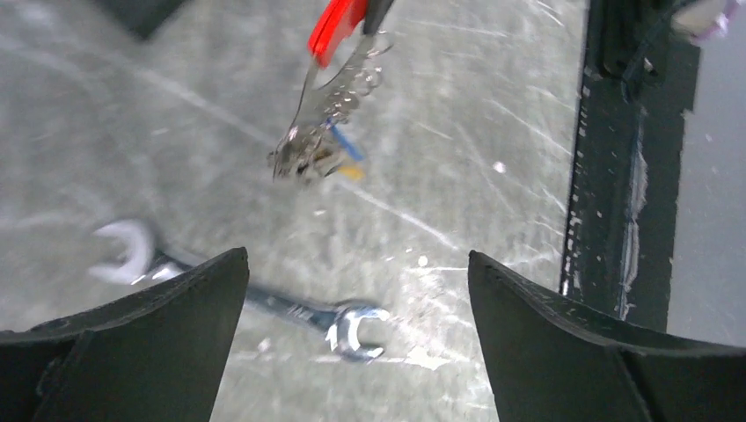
**What distance along the pointing axis separates the jaws from the red handle located at (325,44)?**
4.9 centimeters.

**Tell me if the tool tip is pointed at the red handle located at (325,44) with no more than 3 centimeters of miss. Reply YES or NO.**
NO.

**Relative to the hand, does the wrench located at (151,265) fall on the left or right?**
Left.

**Along the gripper's forward direction, how far do the fingertips have left to the wrench located at (151,265)?**
5.9 centimeters.

